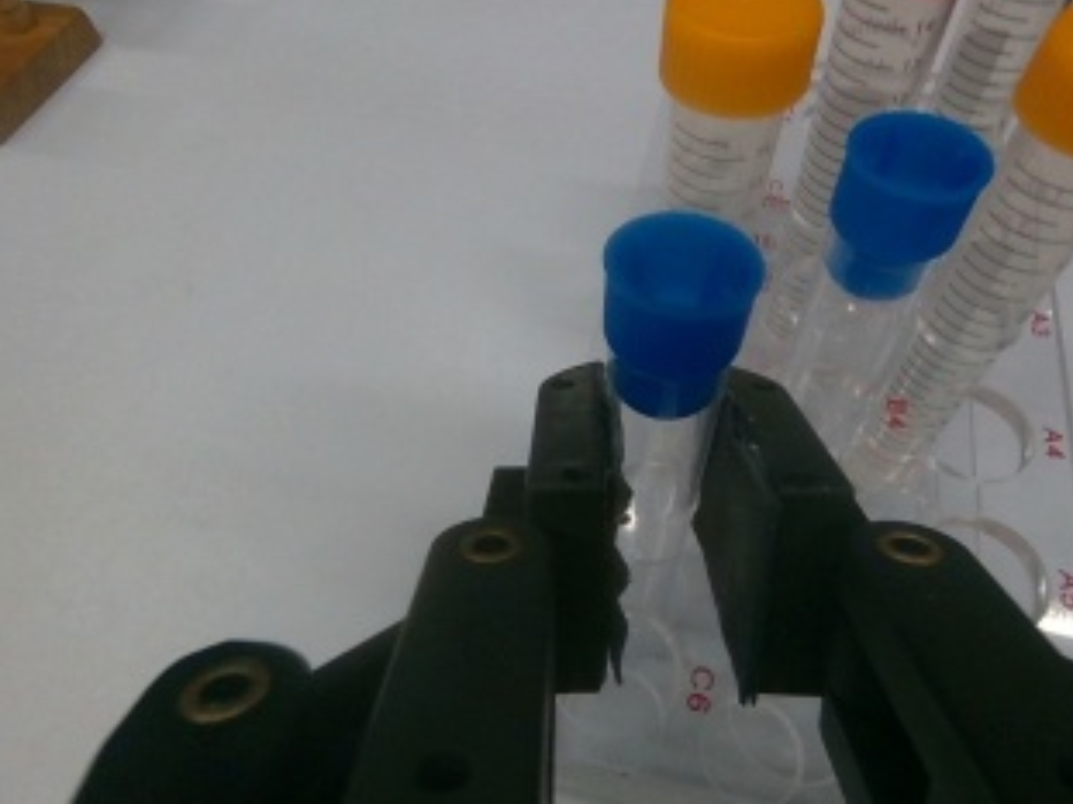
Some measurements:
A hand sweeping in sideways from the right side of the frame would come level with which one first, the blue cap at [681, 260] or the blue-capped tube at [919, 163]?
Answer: the blue-capped tube
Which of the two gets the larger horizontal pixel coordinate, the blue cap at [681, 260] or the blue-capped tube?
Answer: the blue-capped tube
